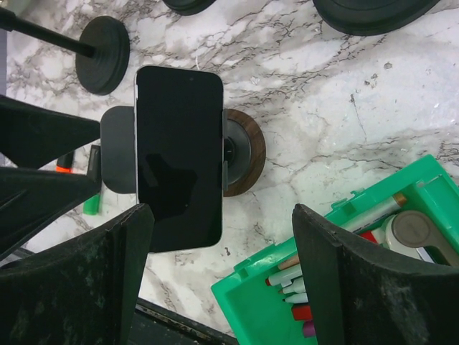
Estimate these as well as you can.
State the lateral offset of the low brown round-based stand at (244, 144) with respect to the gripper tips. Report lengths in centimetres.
2.0 centimetres to the right.
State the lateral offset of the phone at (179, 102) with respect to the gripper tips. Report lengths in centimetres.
3.4 centimetres to the left.
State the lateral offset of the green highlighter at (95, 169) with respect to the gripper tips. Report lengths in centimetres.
19.6 centimetres to the left.
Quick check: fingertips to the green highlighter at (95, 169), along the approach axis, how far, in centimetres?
Approximately 19.4 centimetres.
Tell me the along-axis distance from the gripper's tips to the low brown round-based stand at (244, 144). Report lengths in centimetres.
Approximately 12.6 centimetres.
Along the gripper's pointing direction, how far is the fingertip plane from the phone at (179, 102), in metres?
Approximately 0.104 metres.
